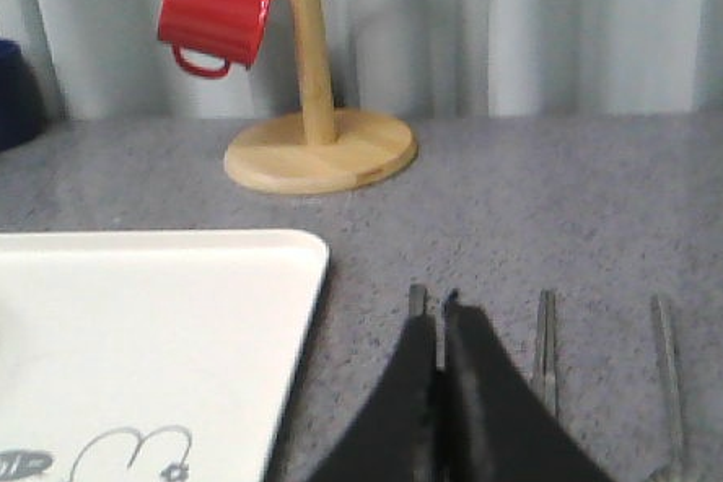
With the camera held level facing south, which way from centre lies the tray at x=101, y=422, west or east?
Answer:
East.
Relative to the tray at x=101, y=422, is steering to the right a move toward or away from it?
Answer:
Away from.
